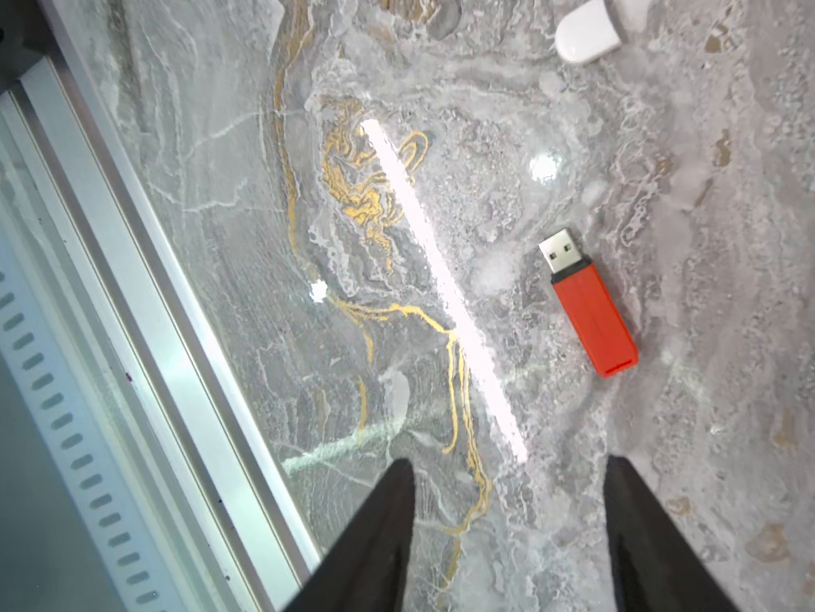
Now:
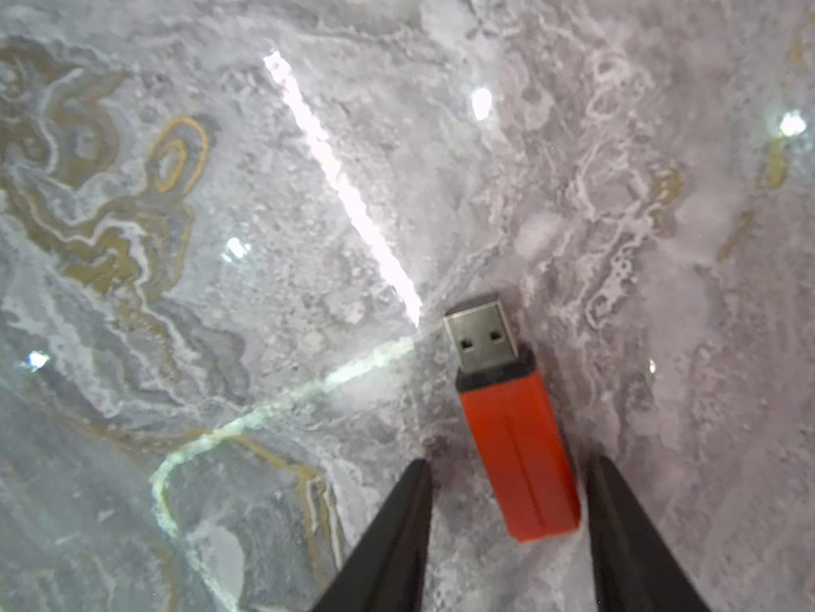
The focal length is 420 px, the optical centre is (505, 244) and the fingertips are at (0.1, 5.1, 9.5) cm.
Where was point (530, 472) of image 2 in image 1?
[600, 325]
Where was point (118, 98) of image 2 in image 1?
[389, 123]
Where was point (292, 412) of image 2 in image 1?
[451, 296]
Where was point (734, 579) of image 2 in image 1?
[720, 426]
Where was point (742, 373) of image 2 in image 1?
[714, 277]
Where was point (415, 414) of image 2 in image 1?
[520, 299]
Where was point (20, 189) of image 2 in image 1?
[332, 168]
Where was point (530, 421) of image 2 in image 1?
[595, 295]
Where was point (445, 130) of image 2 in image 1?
[547, 137]
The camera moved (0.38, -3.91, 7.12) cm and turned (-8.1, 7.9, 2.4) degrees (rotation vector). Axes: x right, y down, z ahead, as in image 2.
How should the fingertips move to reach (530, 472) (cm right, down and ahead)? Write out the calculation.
In image 1: (600, 325)
Lens distortion: small
With the camera's turn undone = (600, 325) rotated by (8.1, -7.9, -2.4) degrees = (541, 261)
Disparity in y = 261 - 472 = -211 px
Pixels from centre = 261 - 244 = 17 px
Depth = (focal length × move down - pixels from centre × move ahead) / disparity = (420 × (-3.91) - 17 × 7.12) / (-211) = (-1642.2 - 121.04) / (-211) = -1763.24 / (-211) = 8.4 cm
Right of the camera ≈ 0.5 cm
Down from the camera ≈ 4.2 cm
From the fingertips = (right, down, depth) - fingertips = (0.5, 4.2, 8.4) - (0.1, 5.1, 9.5) = (0.4, -0.9, -1.1) cm
If I closed now, would that point be between the fingertips? maybe
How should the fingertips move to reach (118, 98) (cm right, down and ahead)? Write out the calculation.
In image 1: (389, 123)
Lens distortion: small
With the camera's turn undone = (389, 123) rotated by (8.1, -7.9, -2.4) degrees = (308, 54)
Disparity in x = 308 - 118 = 190 px
Pixels from centre = 308 - 505 = -197 px
Depth = (focal length × move right - pixels from centre × move ahead) / disparity = (420 × 0.38 - (-197) × 7.12) / 190 = (159.6 - (-1402.64)) / 190 = 1562.24 / 190 = 8.2 cm
Right of the camera ≈ -7.6 cm
Down from the camera ≈ -2.7 cm
From the fingertips = (right, down, depth) - fingertips = (-7.6, -2.7, 8.2) - (0.1, 5.1, 9.5) = (-7.7, -7.8, -1.3) cm
If I closed now, would that point be between the fingertips? no
